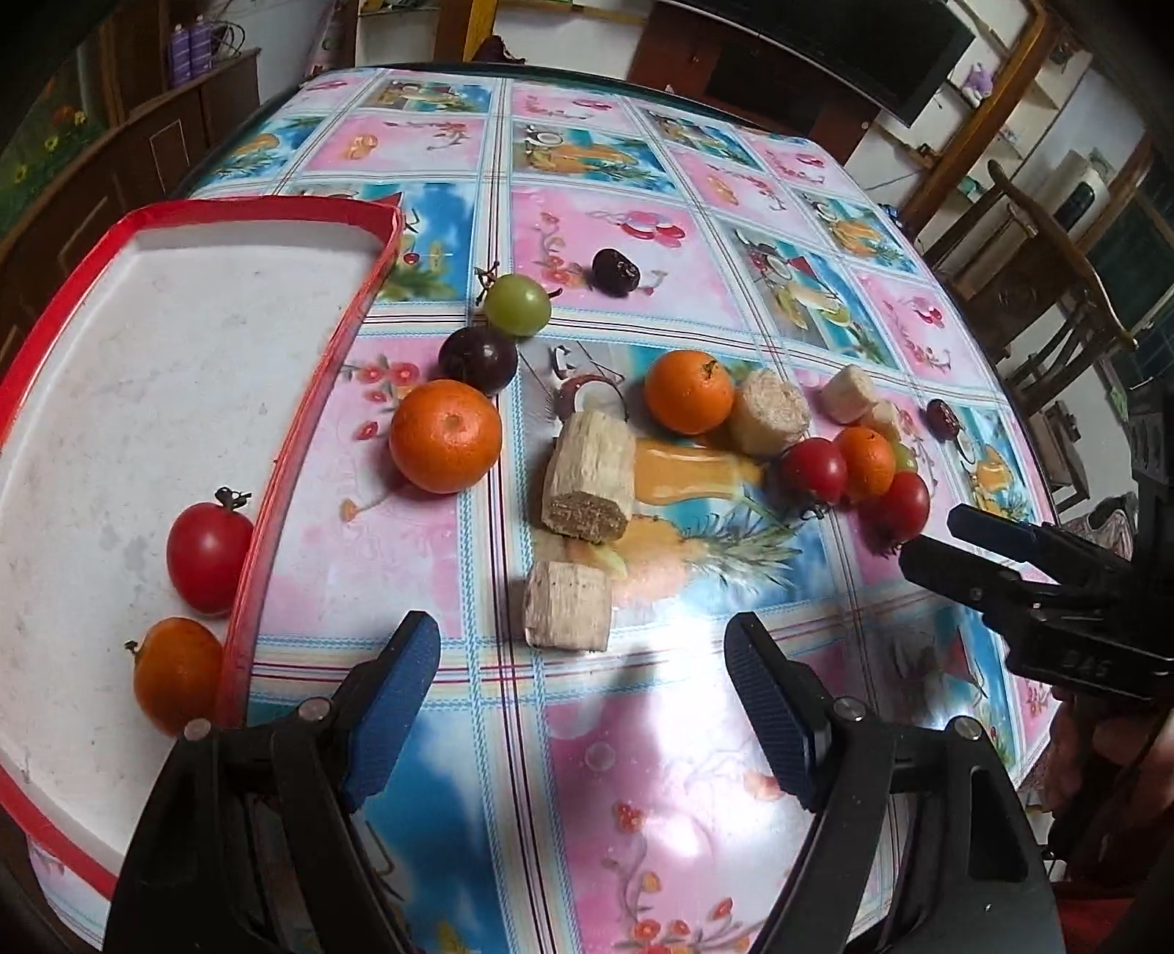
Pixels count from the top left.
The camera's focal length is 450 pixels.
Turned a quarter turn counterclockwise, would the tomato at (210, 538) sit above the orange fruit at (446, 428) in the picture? no
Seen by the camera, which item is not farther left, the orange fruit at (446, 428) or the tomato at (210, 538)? the orange fruit
